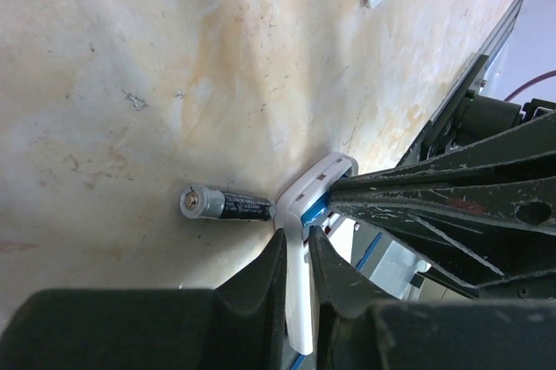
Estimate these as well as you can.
- the remote control at <307, 198> forward offset from the fingertips along the approach axis: 11 millimetres
- the remote control at <307, 198> offset left or right of the jaws: right: 3 millimetres
